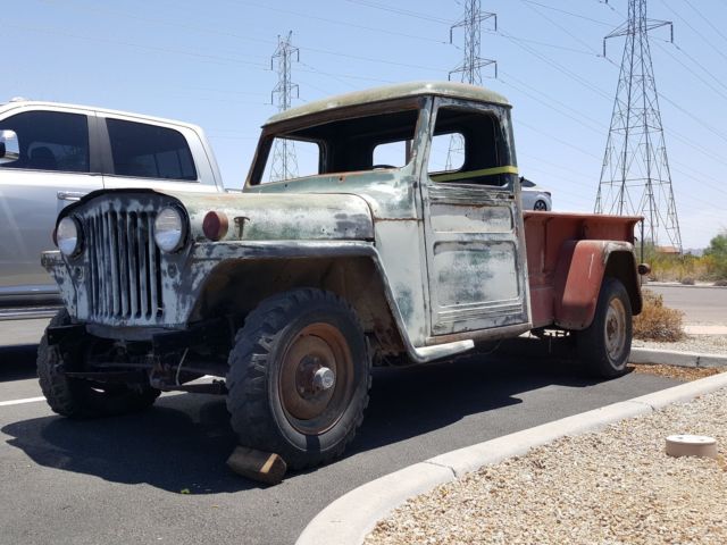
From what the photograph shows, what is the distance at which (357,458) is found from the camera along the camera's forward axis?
403 centimetres

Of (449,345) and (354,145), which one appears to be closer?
(449,345)

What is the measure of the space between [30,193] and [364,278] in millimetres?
3500

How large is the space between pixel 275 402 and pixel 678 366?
15.6 feet

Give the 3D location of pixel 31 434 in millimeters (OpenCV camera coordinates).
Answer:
(-1996, 972, 4520)

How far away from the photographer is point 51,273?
462cm

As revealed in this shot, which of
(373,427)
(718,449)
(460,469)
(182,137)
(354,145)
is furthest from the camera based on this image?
(182,137)

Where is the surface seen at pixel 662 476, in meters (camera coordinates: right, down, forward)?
(1.39, 0.95, 3.49)

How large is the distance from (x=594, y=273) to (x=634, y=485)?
2.96m

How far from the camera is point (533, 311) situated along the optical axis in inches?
227

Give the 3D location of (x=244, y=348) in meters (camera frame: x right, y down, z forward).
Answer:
(-0.56, 0.36, 3.55)

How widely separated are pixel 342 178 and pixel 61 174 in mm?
2970

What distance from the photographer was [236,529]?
301 centimetres

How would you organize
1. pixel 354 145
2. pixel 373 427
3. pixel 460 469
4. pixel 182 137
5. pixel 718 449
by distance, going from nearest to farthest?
1. pixel 460 469
2. pixel 718 449
3. pixel 373 427
4. pixel 354 145
5. pixel 182 137

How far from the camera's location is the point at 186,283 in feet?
11.8

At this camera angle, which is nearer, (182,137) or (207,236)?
(207,236)

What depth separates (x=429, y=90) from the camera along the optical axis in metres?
4.87

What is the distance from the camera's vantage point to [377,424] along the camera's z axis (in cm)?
485

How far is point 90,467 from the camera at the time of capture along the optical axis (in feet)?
12.7

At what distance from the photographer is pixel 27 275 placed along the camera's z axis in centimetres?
636

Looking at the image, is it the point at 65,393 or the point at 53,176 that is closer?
the point at 65,393

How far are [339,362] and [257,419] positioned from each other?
67cm

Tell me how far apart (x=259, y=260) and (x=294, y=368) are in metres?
0.57
